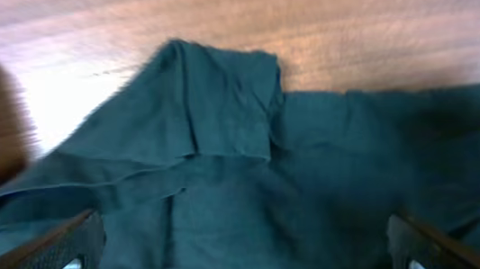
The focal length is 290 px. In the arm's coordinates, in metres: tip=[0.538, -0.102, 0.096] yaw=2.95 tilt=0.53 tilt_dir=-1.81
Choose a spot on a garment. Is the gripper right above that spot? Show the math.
Garment: at (245, 179)
Where the gripper would land: (241, 181)
Gap right in the picture ≈ 0.002 m
Gap up in the picture ≈ 0.000 m
Picture right, in the arm's axes = (cos(yaw), sin(yaw)) = (cos(2.95), sin(2.95)) = (-0.982, 0.190)
Picture up, in the arm's axes = (-sin(yaw), cos(yaw)) = (-0.190, -0.982)
Move = gap right * picture right + gap up * picture up = 0.002 * (-0.982, 0.190) + 0.000 * (-0.190, -0.982) = (-0.002, 0.000) m
New position = tip + move = (0.538, -0.102) + (-0.002, 0.000) = (0.536, -0.102) m
Distance to move = sqrt((-0.002)^2 + 0.000^2) = 0.002 m
Lined up (within 0.02 m)? 0.002 < 0.02, so yes
